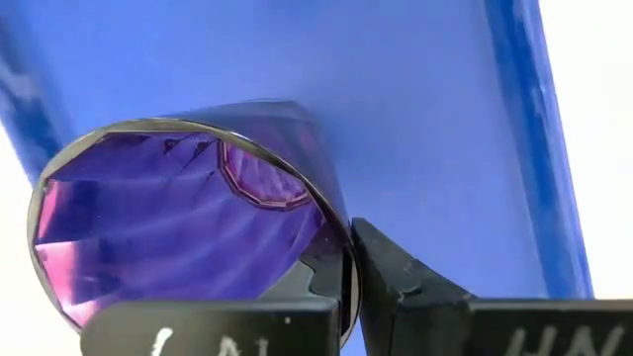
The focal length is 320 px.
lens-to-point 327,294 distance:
59 millimeters
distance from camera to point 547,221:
215 millimeters
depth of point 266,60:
207 millimeters
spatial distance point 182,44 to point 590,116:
267 millimeters
